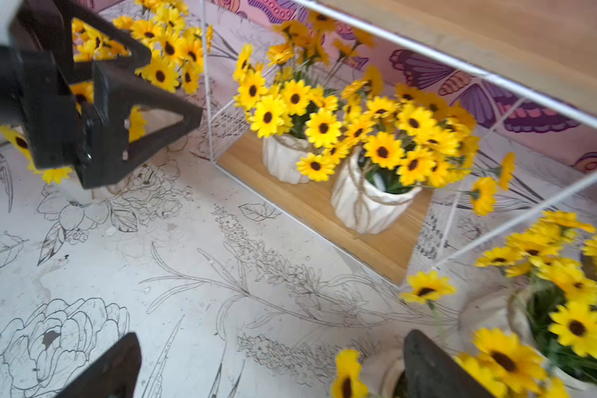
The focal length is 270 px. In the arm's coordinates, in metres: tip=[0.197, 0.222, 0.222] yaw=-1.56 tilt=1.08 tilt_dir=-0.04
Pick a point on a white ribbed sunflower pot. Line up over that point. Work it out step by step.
White ribbed sunflower pot: at (367, 208)
Going straight down, the gripper lands at: (255, 379)
Gap right in the image ≈ 0.125 m
Gap up in the image ≈ 0.160 m
Image right, in the arm's axes = (cos(yaw), sin(yaw)) = (cos(-1.56), sin(-1.56)) = (0.011, -1.000)
Image up, in the arm's axes = (-sin(yaw), cos(yaw)) = (1.000, 0.011)
Move = gap right × image right + gap up × image up = 0.125 × (0.011, -1.000) + 0.160 × (1.000, 0.011) = (0.161, -0.123) m
Goal = tip + move = (0.197, 0.222) + (0.161, -0.123) = (0.358, 0.099) m
Length of the move = √(0.161² + (-0.123)²) = 0.203 m
Lined up to begin with (within 0.02 m)? 0.203 ≥ 0.02, so no
